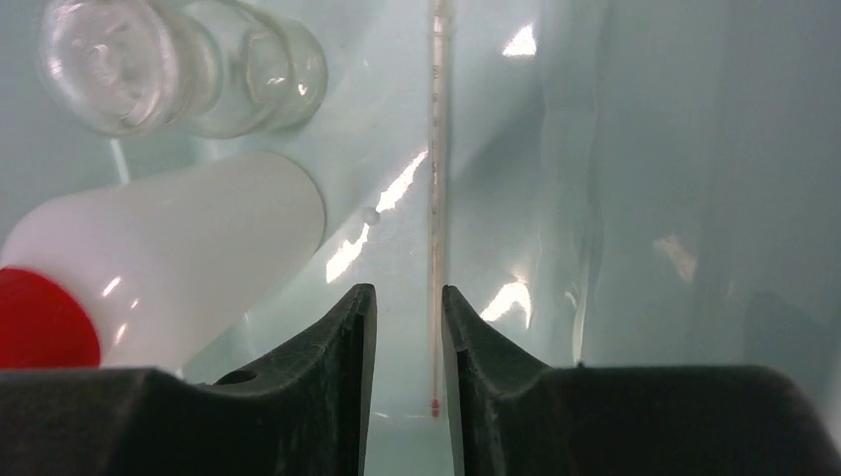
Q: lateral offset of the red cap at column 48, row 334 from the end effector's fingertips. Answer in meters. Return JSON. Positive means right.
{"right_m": -0.077}

